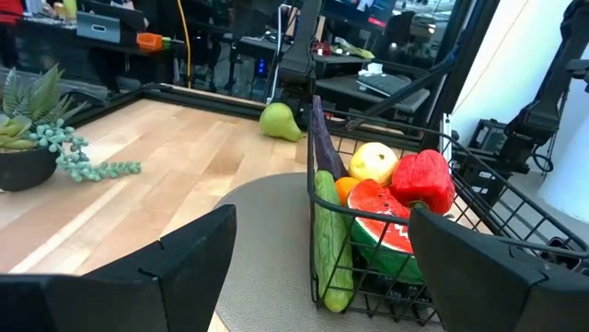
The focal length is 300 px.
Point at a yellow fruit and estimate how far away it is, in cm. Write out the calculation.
Position in the image: (373, 161)
Endpoints: (354, 155), (393, 170)
Size in the image = √((393 - 354)² + (170 - 155)²) = 42 px
True size ≈ 5.9 cm
Distance from the camera = focal length · true size / size in the image = 300 · 5.9 / 42 = 42.1 cm
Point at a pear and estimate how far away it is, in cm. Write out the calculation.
Position in the image: (279, 125)
Endpoints: (260, 115), (297, 125)
Size in the image = √((297 - 260)² + (125 - 115)²) = 38 px
True size ≈ 8.2 cm
Distance from the camera = focal length · true size / size in the image = 300 · 8.2 / 38 = 64.7 cm
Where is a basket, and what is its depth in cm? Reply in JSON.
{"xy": [398, 285], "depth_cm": 30.1}
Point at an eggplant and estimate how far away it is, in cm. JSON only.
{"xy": [328, 158], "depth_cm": 43.9}
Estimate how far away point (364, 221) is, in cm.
28.7
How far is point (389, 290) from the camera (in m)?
0.288
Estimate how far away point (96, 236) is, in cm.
31.1
